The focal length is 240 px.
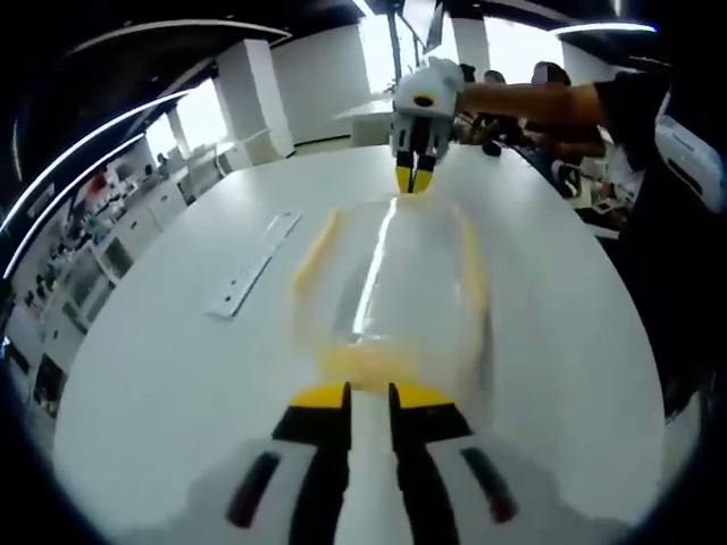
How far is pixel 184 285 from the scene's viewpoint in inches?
13.80

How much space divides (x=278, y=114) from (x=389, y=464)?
5.001 metres

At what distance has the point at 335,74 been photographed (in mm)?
3563

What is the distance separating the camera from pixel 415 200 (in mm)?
275

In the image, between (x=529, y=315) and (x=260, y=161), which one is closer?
(x=529, y=315)

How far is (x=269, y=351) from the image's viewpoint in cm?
23.6

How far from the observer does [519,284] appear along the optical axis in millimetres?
250

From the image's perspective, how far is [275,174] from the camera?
2.374ft

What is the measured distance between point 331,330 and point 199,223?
0.585 meters

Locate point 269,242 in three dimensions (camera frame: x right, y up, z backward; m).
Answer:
(-0.173, 0.052, -0.397)

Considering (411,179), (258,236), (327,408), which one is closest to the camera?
(327,408)

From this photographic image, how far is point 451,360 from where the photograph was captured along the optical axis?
20.1cm

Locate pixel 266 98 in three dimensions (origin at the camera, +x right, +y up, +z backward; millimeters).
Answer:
(-1806, 3098, -3158)

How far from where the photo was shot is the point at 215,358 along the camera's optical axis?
0.234 m

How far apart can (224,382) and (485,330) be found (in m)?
0.285

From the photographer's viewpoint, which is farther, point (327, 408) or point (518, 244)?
point (518, 244)

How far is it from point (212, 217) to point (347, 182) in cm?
39.0

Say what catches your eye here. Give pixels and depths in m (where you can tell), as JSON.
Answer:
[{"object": "white power strip", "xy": [244, 279], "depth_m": 0.329}, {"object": "white table", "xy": [148, 374]}, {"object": "clear storage box", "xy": [392, 279]}]
